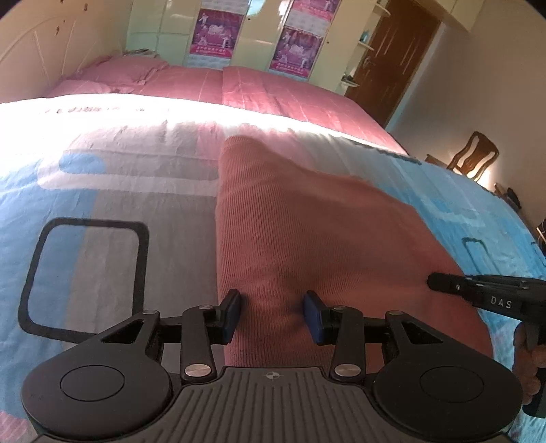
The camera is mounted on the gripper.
distance from camera to the spot at pixel column 467, row 378 (m)? Round it. Format: JSON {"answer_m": 0.05}
camera to the spot at pixel column 281, row 46 distance pls
Give it in m. Round it. Format: JSON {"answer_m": 1.81}
Tell me the distance from the viewpoint to the spot at pixel column 140, row 351. Give it in m. Round it. Format: JSON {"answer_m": 0.06}
does the camera sit more than 0.3m from the spot at pixel column 282, row 309
Format: JSON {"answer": false}
Estimate, in the real 3D scene, the distance from the spot at pixel column 202, row 43 to the spot at pixel column 282, row 309. Give it in m. Round it. Format: JSON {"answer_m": 2.32}
Compared with the spot at pixel column 123, row 258, is the spot at pixel column 121, row 65 farther from the camera? Format: JSON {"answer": true}
Distance of the spot at pixel column 281, row 46 relative to the spot at pixel column 140, row 351 (m)? Round it. Format: JSON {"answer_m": 2.48}
What's the camera depth reading for the spot at pixel column 202, row 43 (m)? Round it. Format: JSON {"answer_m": 1.62}
